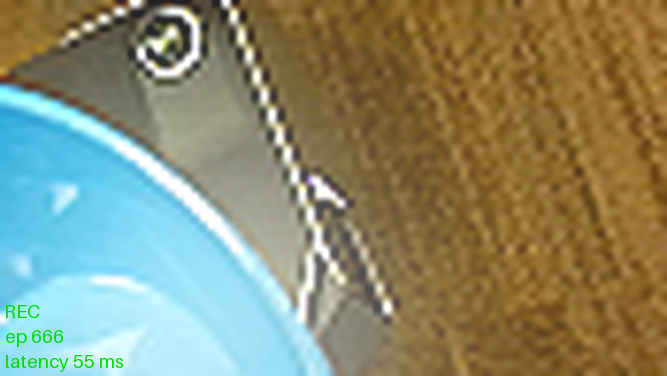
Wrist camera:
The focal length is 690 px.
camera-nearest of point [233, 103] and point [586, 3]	point [233, 103]
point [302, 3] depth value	82.4 cm
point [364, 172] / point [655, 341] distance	33.4 cm
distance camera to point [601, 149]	75.5 cm
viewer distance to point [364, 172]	78.9 cm
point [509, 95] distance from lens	77.4 cm
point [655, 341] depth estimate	72.8 cm
